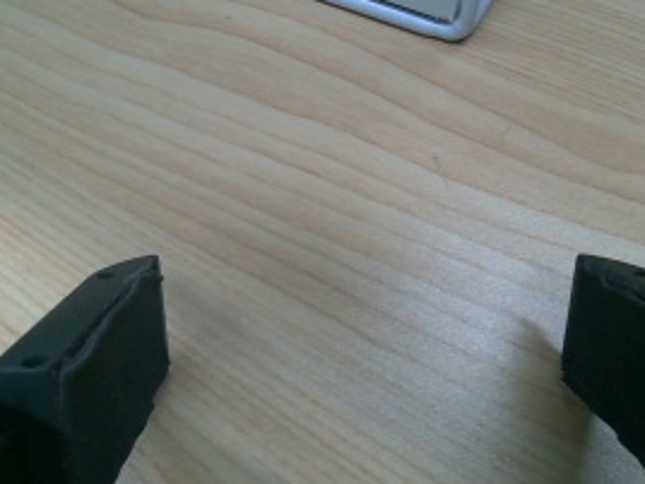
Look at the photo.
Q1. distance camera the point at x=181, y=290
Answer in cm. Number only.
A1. 12.4

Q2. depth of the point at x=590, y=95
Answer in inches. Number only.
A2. 6.0

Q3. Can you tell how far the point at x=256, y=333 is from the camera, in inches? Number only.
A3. 4.6

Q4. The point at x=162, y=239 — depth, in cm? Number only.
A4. 13.0

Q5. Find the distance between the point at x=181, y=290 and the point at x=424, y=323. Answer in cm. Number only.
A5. 5.7

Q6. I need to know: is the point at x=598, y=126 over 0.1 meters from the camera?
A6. yes

